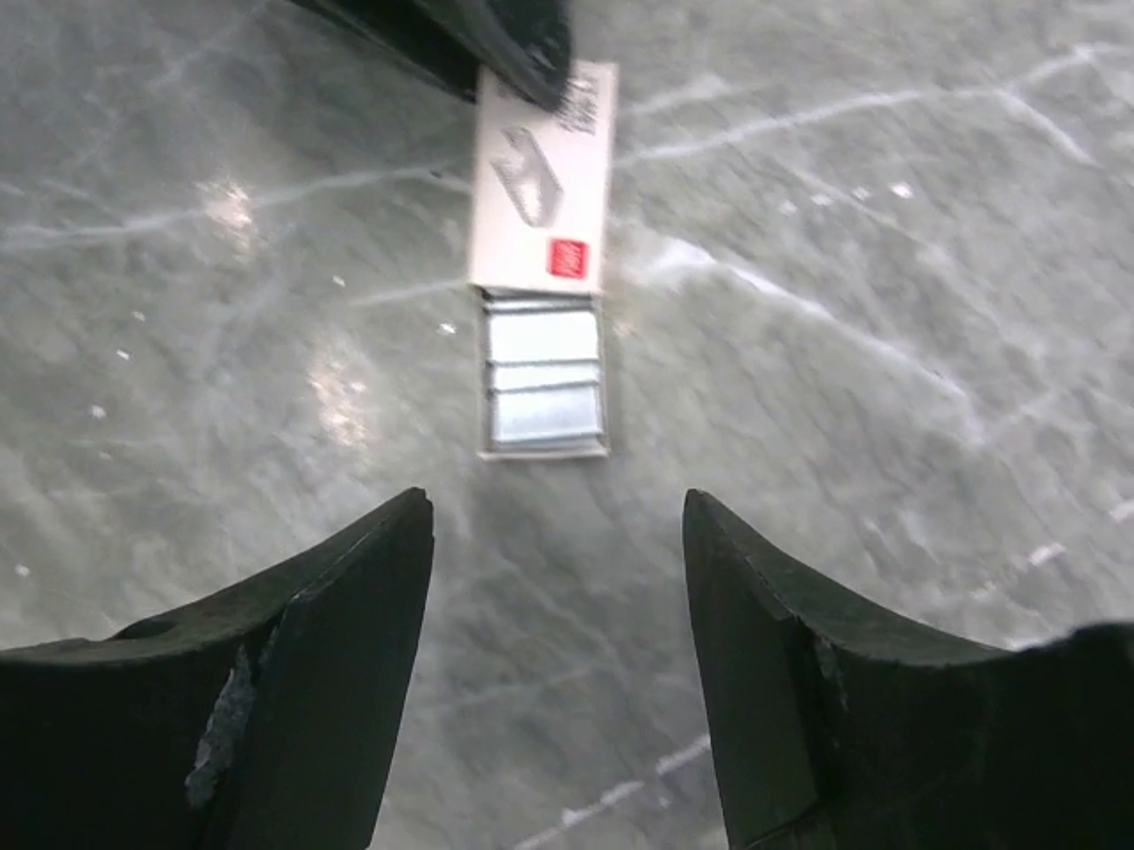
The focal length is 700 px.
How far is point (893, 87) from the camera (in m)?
0.175
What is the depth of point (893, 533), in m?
0.178
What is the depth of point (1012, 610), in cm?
17.9
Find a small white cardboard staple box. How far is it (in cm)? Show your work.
Location: (541, 185)
Edges: (537, 457), (544, 111)
Size in pixels = √((544 - 537)² + (457 - 111)²) = 346 px
Actual size ≈ 8.1 cm
Distance = focal length × actual size / size in pixels = 700 × 8.1 / 346 = 16.4 cm
